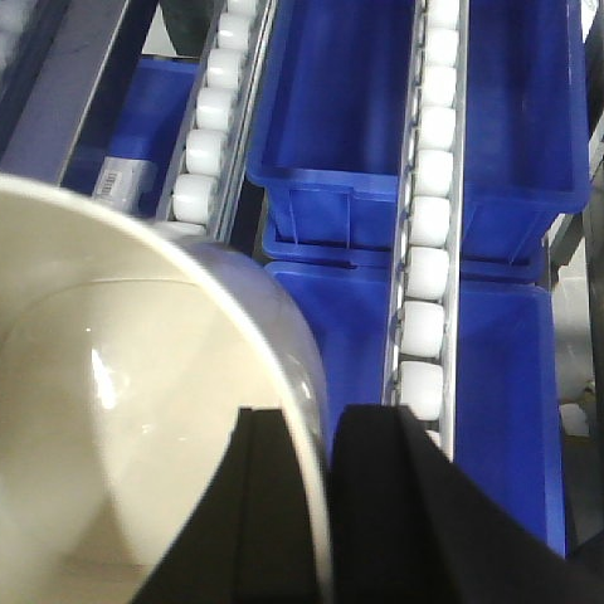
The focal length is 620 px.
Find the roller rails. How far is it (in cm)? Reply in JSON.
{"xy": [424, 214], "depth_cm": 37.8}
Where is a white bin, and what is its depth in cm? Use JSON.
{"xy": [84, 403], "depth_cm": 16.9}
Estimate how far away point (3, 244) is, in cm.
13.3
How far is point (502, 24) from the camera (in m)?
0.86
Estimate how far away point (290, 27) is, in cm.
76.3
